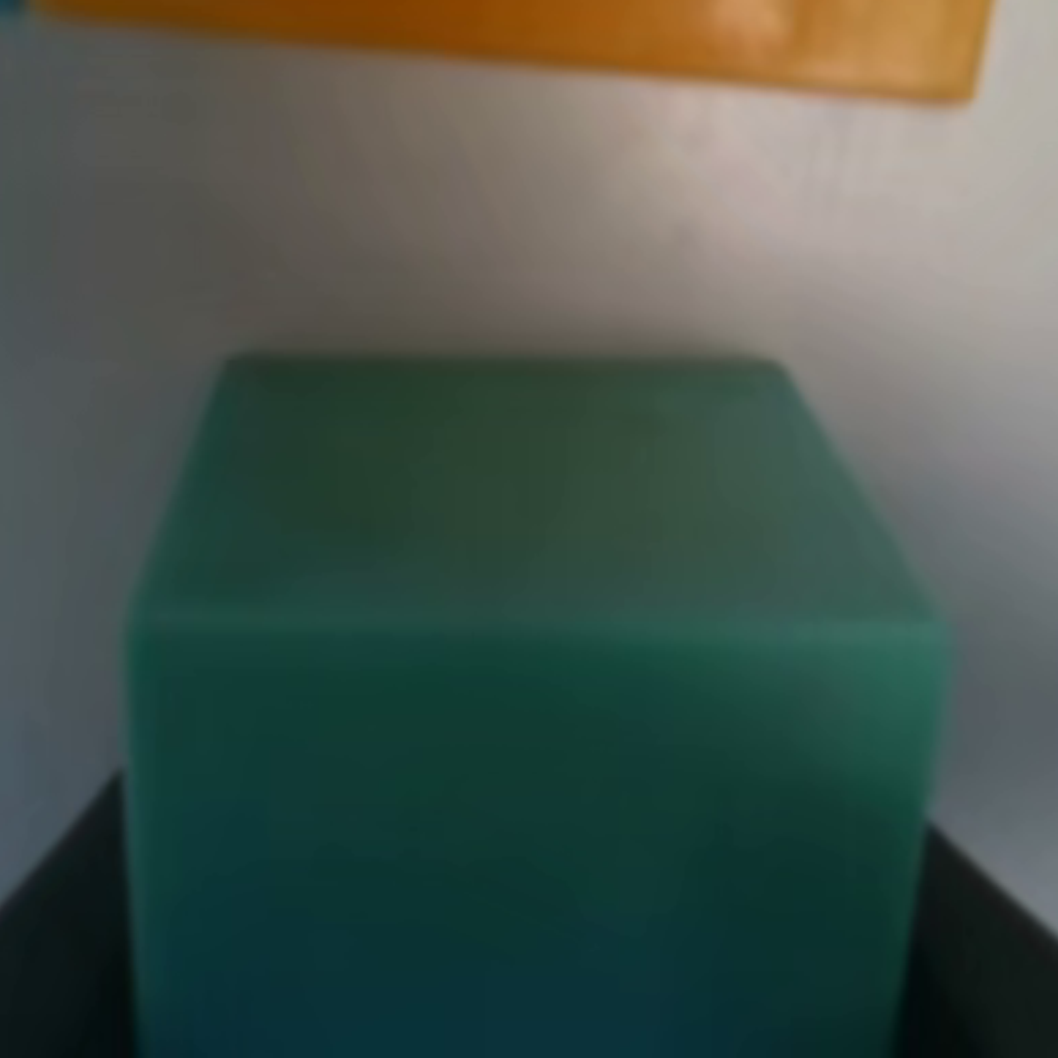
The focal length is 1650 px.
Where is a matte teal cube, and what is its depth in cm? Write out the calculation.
Location: (538, 669)
Edge pixels: (129, 708), (939, 708)
Size in pixels = 939 - 129 = 810 px
Physical size ≈ 3.8 cm
Distance = focal length * physical size / size in pixels = 1650 * 3.8 / 810 = 7.7 cm
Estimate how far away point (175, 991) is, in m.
0.082
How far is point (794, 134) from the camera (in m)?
0.106
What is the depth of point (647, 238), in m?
0.108
